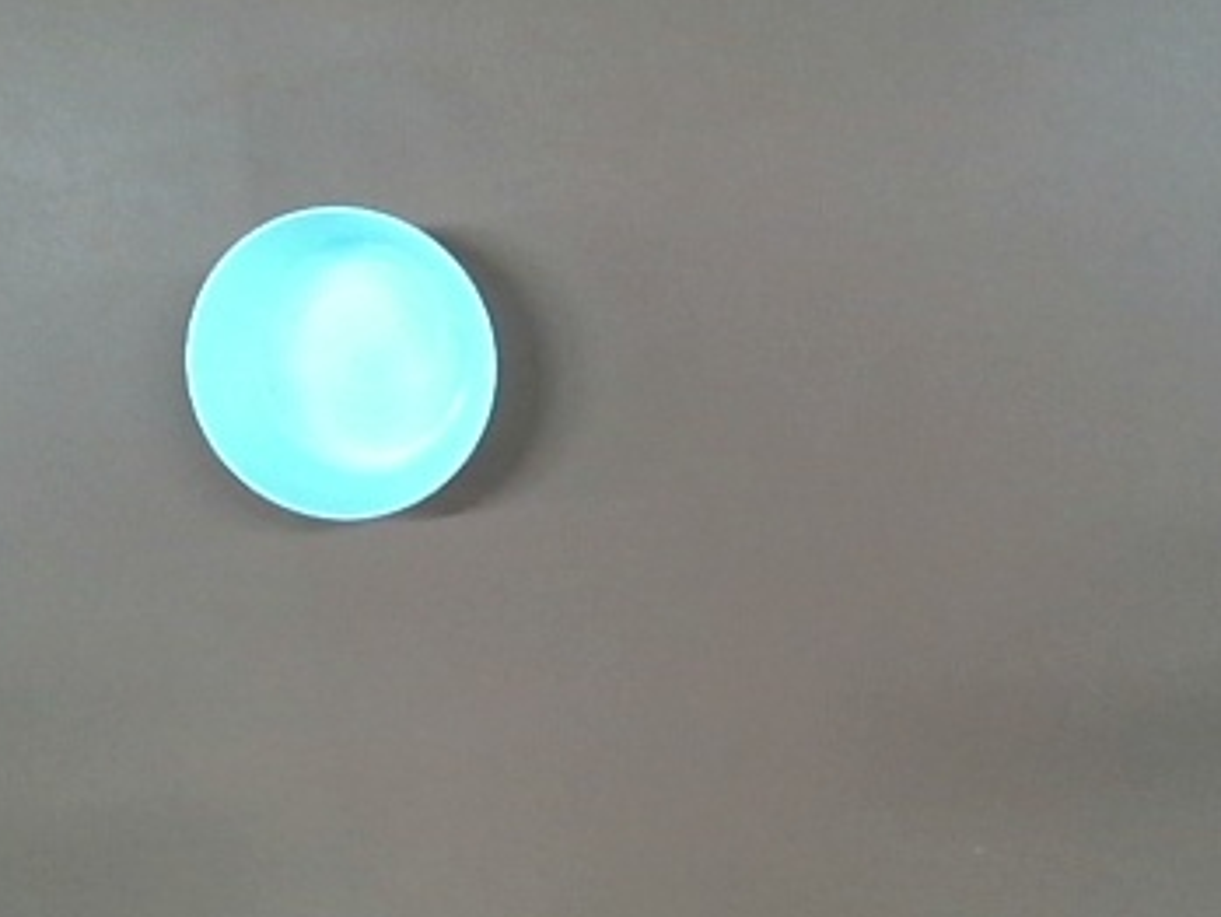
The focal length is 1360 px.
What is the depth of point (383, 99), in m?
0.546
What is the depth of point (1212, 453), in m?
0.553
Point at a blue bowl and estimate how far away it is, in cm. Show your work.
Location: (341, 327)
Edges: (341, 208), (341, 519)
Size in pixels = 519 − 208 = 311 px
Actual size ≈ 12.3 cm
Distance from the camera = focal length × actual size / size in pixels = 1360 × 12.3 / 311 = 53.8 cm
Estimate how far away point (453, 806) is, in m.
0.593
